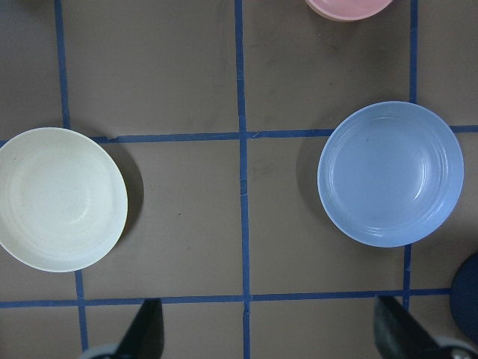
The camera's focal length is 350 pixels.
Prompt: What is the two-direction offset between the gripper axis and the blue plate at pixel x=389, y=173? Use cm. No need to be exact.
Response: right: 20 cm, up: 3 cm

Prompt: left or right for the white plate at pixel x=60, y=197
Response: left

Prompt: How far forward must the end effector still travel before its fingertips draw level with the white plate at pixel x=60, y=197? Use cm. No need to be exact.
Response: 34 cm

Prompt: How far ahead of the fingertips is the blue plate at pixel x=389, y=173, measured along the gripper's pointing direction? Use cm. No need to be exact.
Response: 34 cm

